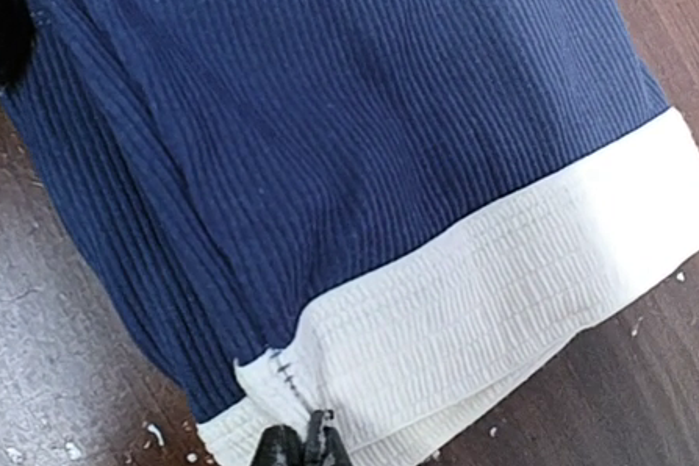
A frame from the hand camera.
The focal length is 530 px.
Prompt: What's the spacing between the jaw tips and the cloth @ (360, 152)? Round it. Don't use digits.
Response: Six centimetres

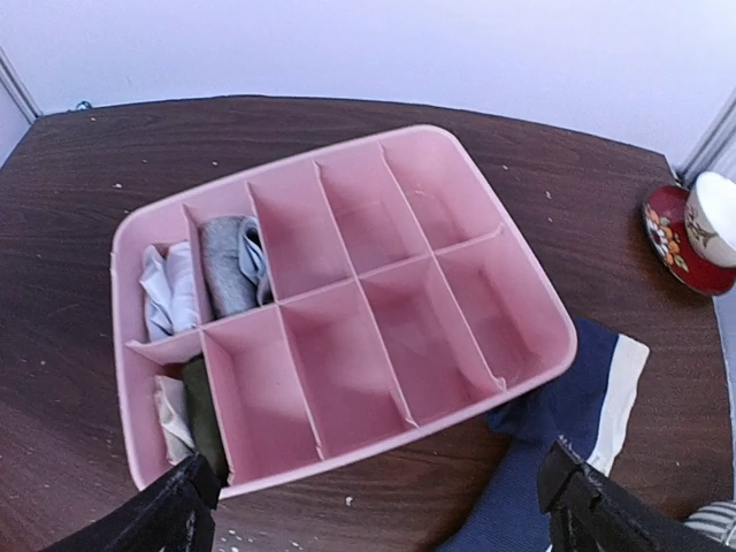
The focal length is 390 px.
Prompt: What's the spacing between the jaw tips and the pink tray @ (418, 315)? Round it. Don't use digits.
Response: Twenty-five centimetres

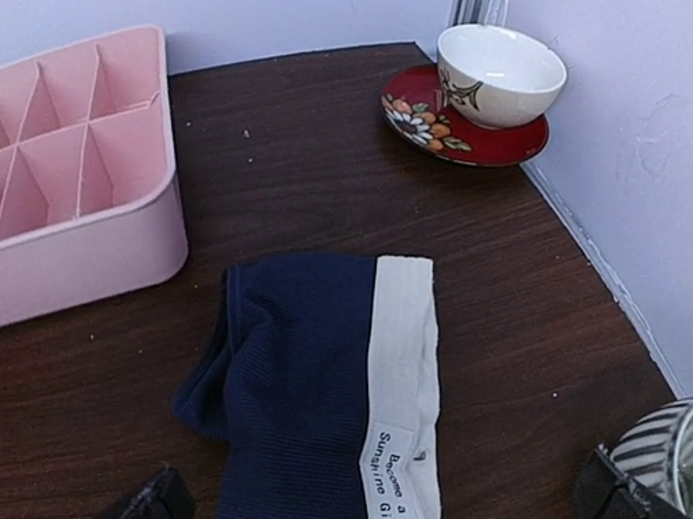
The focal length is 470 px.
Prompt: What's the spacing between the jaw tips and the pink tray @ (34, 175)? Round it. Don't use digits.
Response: Thirty-four centimetres

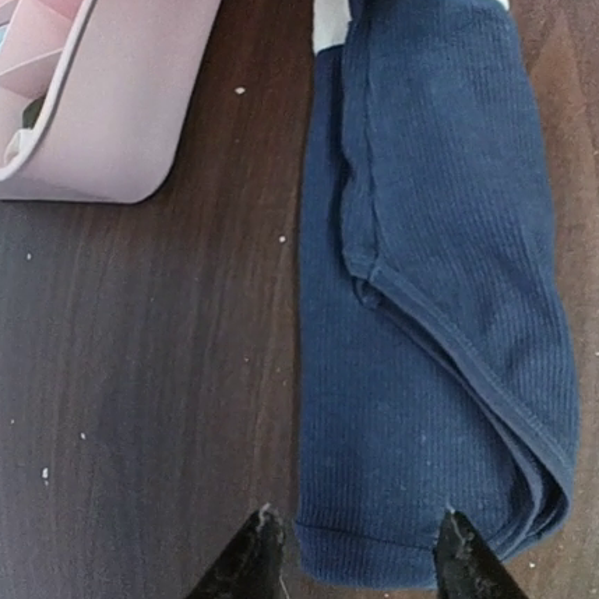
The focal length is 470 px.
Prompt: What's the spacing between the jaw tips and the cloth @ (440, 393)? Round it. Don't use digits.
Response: Seven centimetres

